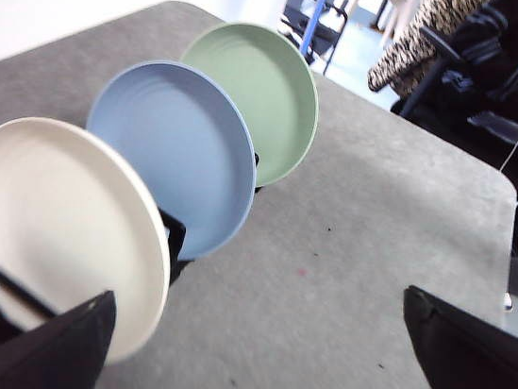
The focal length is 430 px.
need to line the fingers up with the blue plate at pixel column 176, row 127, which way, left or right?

Left.

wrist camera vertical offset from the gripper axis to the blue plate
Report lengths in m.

0.002 m up.

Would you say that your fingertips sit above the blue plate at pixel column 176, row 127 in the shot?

No.

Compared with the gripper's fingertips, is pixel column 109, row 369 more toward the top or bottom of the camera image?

Bottom.

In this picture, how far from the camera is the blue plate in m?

0.443 m.

